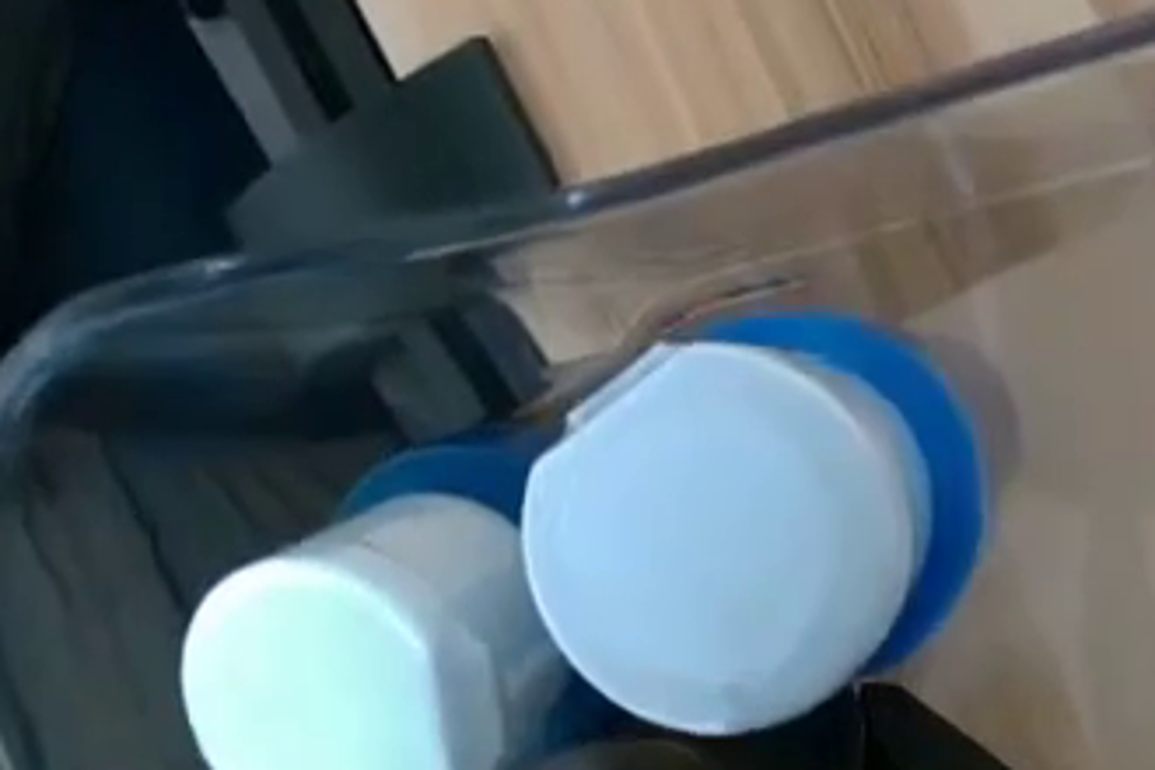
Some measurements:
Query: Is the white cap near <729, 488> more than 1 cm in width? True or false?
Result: True
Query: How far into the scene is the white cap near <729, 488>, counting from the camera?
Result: Approximately 8.4 cm
